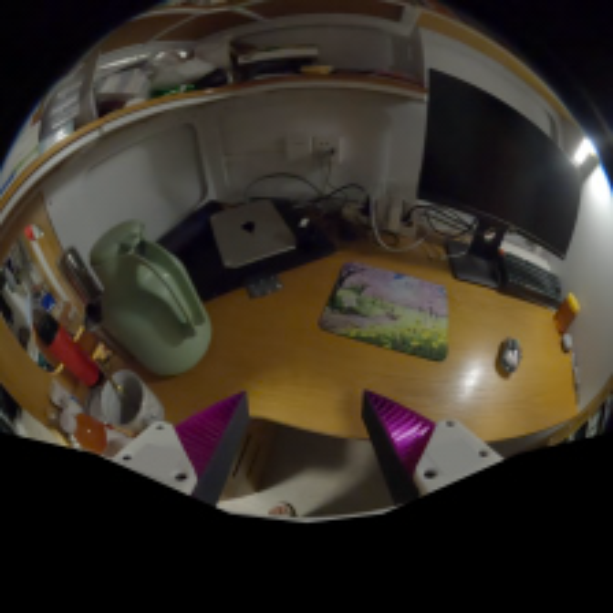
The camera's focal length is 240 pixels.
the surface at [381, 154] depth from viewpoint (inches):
24
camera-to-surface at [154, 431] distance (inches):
3
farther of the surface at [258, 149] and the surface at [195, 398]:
surface at [258, 149]
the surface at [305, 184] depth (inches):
29
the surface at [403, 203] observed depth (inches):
25
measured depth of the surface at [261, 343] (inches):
17
